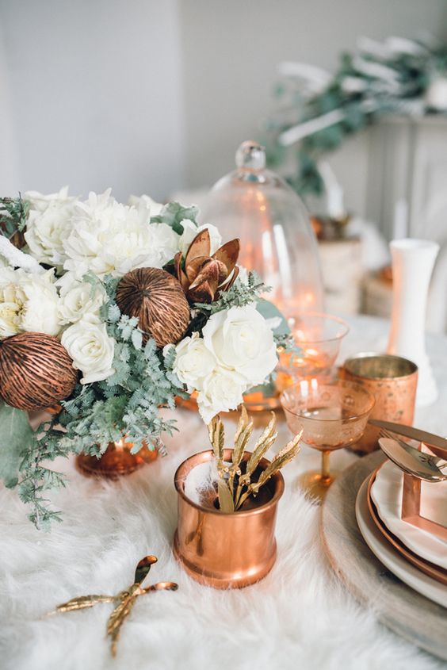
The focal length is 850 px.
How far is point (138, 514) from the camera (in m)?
0.74
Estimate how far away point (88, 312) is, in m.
0.67
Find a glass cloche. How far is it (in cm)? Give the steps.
Location: (269, 230)
Edge pixels: (237, 151), (313, 311)
Apparent size = √((313 - 237)² + (311 - 151)²) = 177 px
Real size ≈ 20.7 cm
Distance from the camera = focal length · real size / apparent size = 850 · 20.7 / 177 = 99.4 cm
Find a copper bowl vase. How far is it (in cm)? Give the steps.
Location: (226, 533)
Edge pixels: (210, 450), (234, 587)
Apparent size = √((234 - 210)² + (587 - 450)²) = 139 px
Real size ≈ 10.6 cm
Distance from the camera = focal length · real size / apparent size = 850 · 10.6 / 139 = 64.8 cm
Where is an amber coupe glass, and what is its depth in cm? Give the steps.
Location: (325, 422)
Edge pixels: (314, 496), (334, 382)
Apparent size = √((334 - 314)² + (496 - 382)²) = 116 px
Real size ≈ 10.7 cm
Distance from the camera = focal length · real size / apparent size = 850 · 10.7 / 116 = 78.4 cm
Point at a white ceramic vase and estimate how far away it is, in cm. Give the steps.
Location: (412, 308)
Edge pixels: (407, 238), (420, 406)
Apparent size = √((420 - 407)² + (406 - 238)²) = 169 px
Real size ≈ 18.4 cm
Distance from the camera = focal length · real size / apparent size = 850 · 18.4 / 169 = 92.5 cm
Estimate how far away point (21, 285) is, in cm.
67.8
